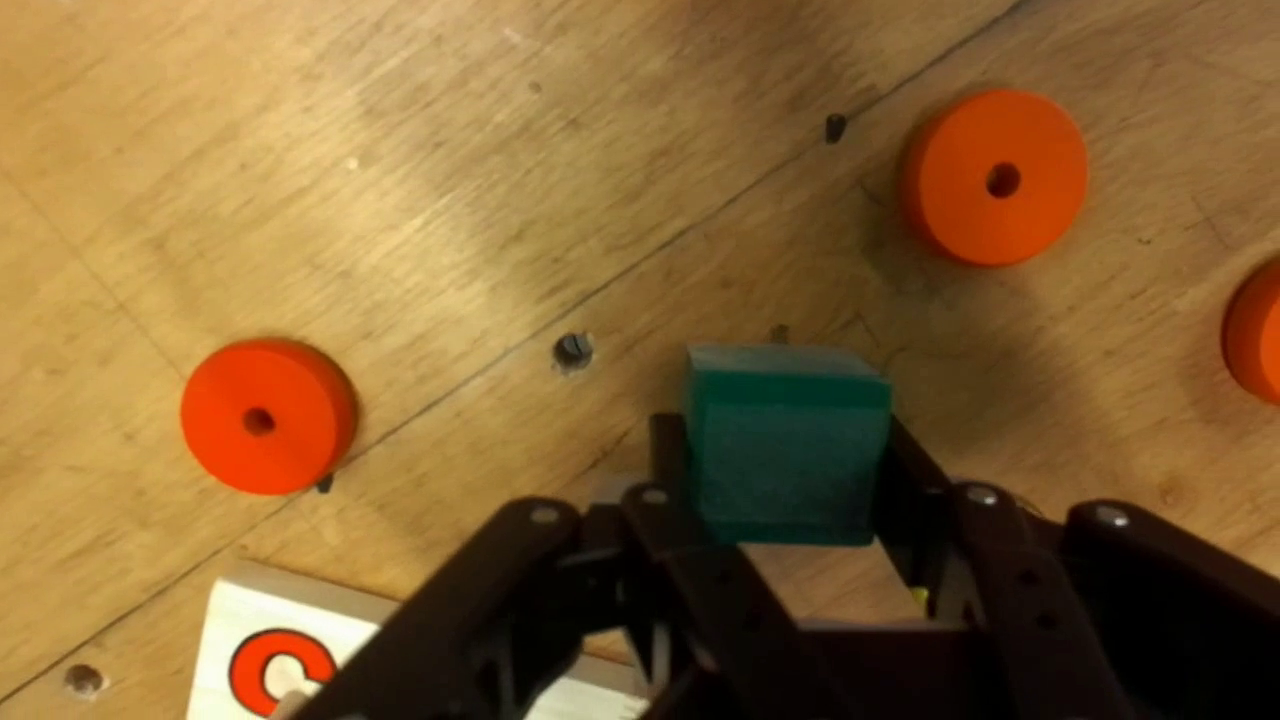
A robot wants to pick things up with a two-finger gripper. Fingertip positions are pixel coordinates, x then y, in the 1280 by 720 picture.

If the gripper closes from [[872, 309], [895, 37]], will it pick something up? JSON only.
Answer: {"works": false, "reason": "slips"}

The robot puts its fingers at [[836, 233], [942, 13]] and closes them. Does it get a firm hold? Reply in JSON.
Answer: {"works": false, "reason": "slips"}

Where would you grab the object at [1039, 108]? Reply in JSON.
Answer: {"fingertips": [[973, 308], [999, 35]]}

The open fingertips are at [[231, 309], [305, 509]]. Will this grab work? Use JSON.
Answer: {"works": true}

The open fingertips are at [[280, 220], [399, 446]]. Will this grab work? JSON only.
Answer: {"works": false, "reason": "slips"}

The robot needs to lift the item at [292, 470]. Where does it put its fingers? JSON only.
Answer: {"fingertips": [[198, 306], [354, 509]]}

